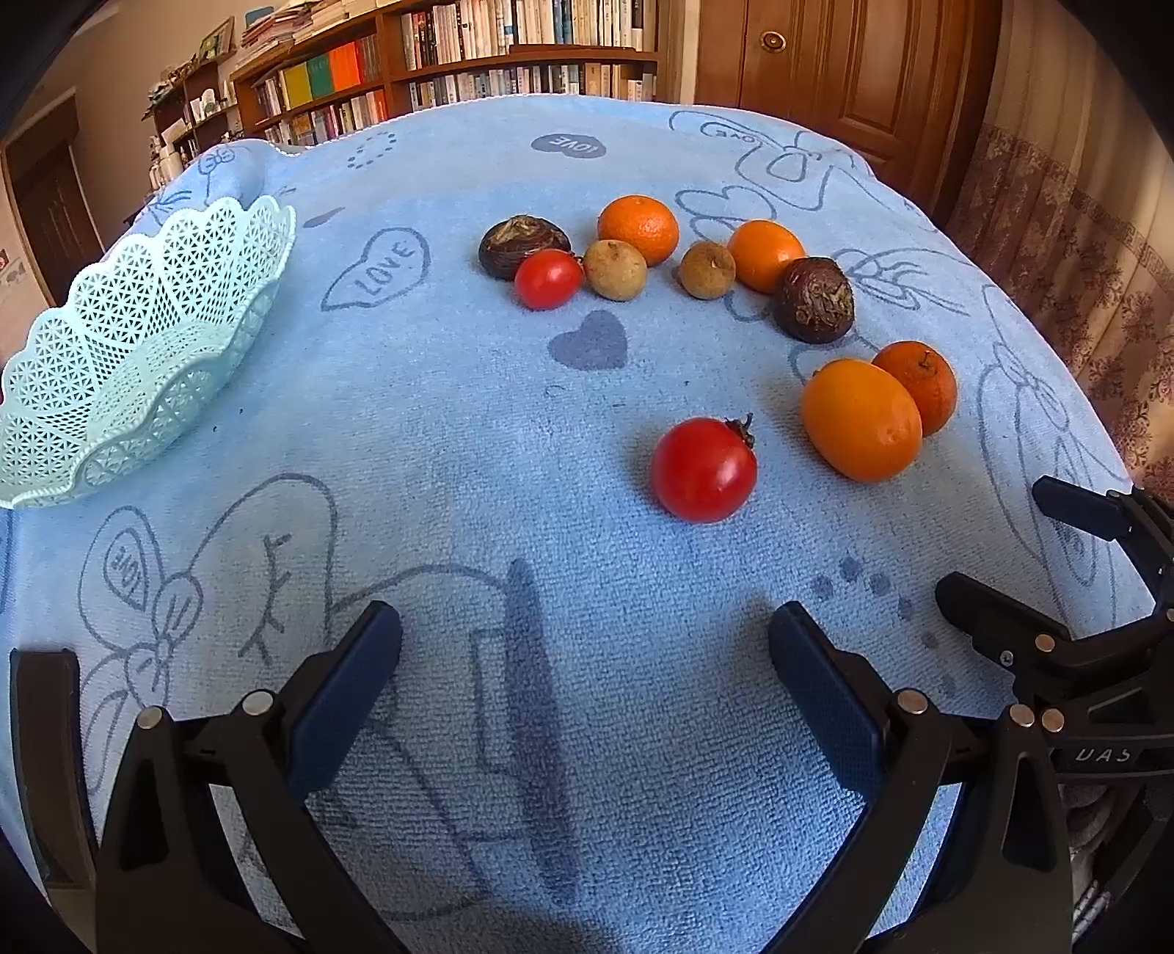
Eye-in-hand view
Someone wants to drag the smooth orange seen at (862, 422) to the blue towel seen at (585, 759). Do they drag it right or left in the picture?
left
To move the blue towel seen at (585, 759) onto the spot where the red tomato seen at (703, 465) is, which way and how far in camera left/right, up/down and forward/back? Roughly is fine.
1 inch right, 3 inches up, 1 inch forward
Do you think the red tomato seen at (703, 465) is narrow enough for the gripper fingers if they open to 0.74 inches? Reply YES or NO.
NO
Tell me whether the blue towel seen at (585, 759) needs to go down or up in the image to reach the smooth orange seen at (862, 422).
up
